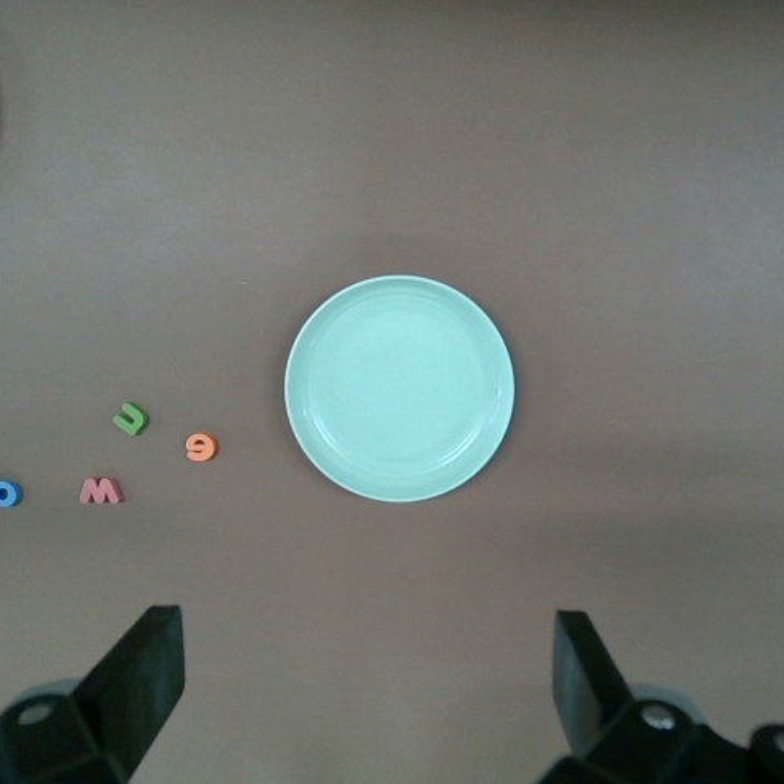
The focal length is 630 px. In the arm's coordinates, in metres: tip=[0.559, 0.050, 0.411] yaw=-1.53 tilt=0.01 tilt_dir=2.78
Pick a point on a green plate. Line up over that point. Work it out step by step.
Green plate: pixel (399, 387)
Spot straight below the gripper: (401, 403)
Gap right in the picture ≈ -0.001 m
Gap up in the picture ≈ 0.014 m
Picture right, in the arm's axes = (cos(yaw), sin(yaw)) = (cos(-1.53), sin(-1.53)) = (0.041, -0.999)
Picture up, in the arm's axes = (-sin(yaw), cos(yaw)) = (0.999, 0.041)
Move = gap right × picture right + gap up × picture up = -0.001 × (0.041, -0.999) + 0.014 × (0.999, 0.041) = (0.014, 0.002) m
Target = tip + move = (0.559, 0.050) + (0.014, 0.002) = (0.573, 0.052) m
Length of the move = √(0.014² + 0.002²) = 0.014 m
Lined up already (within 0.02 m)? 0.014 < 0.02, so yes
